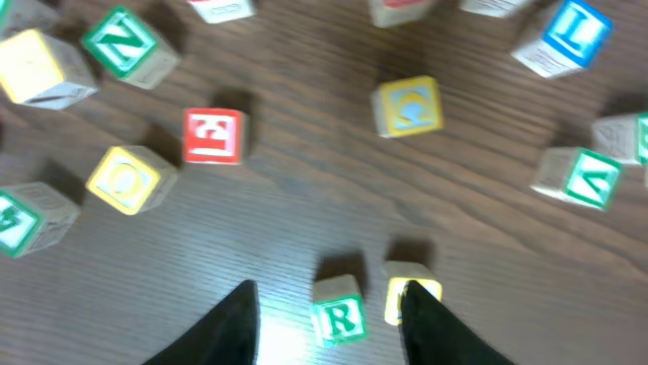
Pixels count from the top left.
- lateral move to align with the red-framed cube located at (215, 126): 6.1 centimetres to the left.
- the red-framed cube located at (215, 126) vertical displacement from gripper boresight, wrist camera: 2.0 centimetres up.
- side offset from the fingertips to the yellow block located at (125, 180): 11.2 centimetres to the left.
